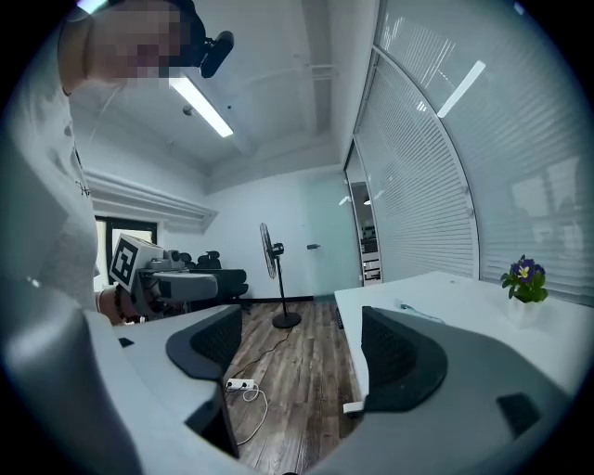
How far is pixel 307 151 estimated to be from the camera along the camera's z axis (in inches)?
104.90

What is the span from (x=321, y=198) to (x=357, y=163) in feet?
2.896

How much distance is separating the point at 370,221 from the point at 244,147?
3007 millimetres

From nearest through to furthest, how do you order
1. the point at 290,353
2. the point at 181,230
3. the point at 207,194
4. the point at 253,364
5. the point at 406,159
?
the point at 406,159 → the point at 253,364 → the point at 290,353 → the point at 181,230 → the point at 207,194

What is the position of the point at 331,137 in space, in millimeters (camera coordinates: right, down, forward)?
(708, -2168, 2610)

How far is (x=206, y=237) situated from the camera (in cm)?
292.2

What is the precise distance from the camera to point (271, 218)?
2.654m

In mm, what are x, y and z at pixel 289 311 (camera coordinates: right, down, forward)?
(-164, 1220, 2186)

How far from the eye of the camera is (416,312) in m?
0.311

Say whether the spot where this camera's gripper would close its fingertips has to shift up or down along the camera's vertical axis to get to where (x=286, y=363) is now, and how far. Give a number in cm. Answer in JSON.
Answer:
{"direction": "down", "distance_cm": 111.8}

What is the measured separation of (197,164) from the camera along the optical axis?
106.77 inches

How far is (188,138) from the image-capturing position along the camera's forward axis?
201.7 centimetres

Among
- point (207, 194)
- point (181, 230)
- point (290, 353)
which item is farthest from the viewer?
point (207, 194)

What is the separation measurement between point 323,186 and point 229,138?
2.079 metres

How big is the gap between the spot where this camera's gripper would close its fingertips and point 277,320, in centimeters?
209.9

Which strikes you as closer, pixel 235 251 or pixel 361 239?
pixel 361 239

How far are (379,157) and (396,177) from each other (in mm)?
351

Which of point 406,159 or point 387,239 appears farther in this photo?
point 387,239

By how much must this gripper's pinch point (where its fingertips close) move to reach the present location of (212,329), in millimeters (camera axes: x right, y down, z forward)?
(-37, -7, -49)

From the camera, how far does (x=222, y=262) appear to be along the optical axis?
9.242ft

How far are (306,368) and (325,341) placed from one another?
418 millimetres

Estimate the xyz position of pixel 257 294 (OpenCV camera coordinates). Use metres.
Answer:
(-0.833, 1.137, 2.660)

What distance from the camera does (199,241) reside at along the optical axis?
110.93 inches

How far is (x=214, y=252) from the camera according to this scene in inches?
94.38

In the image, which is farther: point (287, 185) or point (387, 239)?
point (287, 185)

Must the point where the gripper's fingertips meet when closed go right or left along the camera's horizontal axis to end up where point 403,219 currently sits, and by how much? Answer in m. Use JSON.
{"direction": "right", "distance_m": 0.818}

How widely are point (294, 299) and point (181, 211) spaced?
2855 mm
